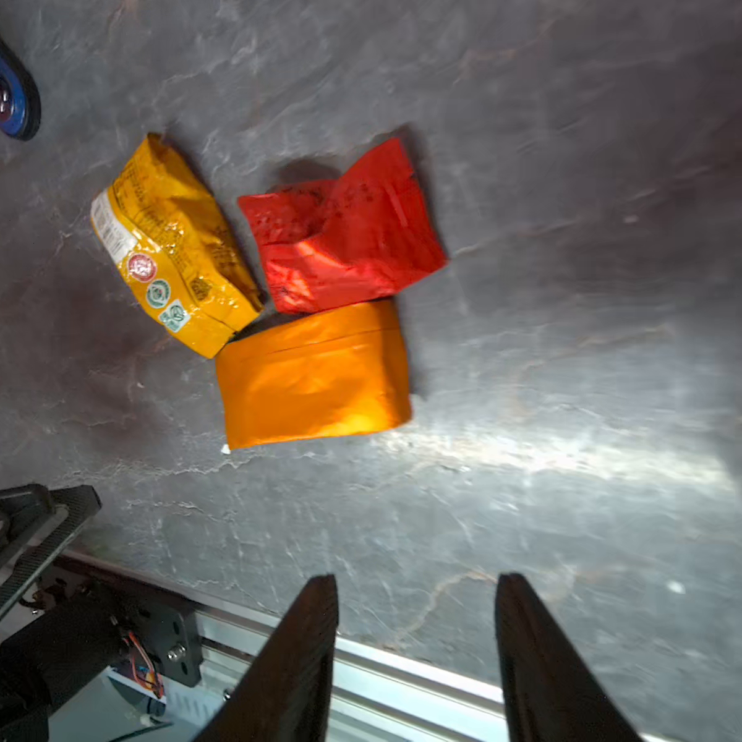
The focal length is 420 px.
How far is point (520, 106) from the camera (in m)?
0.165
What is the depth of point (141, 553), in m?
0.334
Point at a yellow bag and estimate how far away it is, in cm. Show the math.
Location: (160, 225)
Endpoints: (125, 281), (223, 218)
Span in pixels = √((223 − 125)² + (281 − 218)²) = 117 px
Actual span ≈ 6.4 cm
Depth = focal length × actual span / span in pixels = 420 × 6.4 / 117 = 23.0 cm
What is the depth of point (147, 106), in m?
0.235
